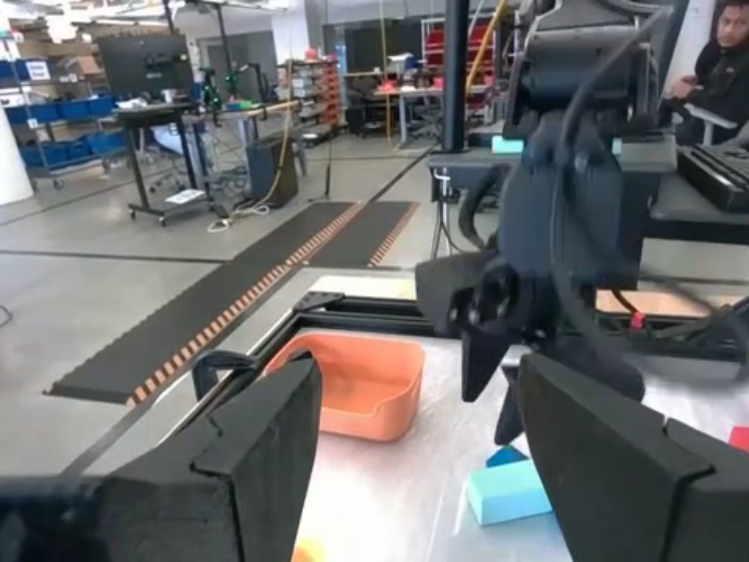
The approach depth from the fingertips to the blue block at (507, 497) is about 0.212 meters.
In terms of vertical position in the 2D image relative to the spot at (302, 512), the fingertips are further up.
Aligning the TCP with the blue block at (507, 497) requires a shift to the right.
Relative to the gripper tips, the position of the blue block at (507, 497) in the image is lower.
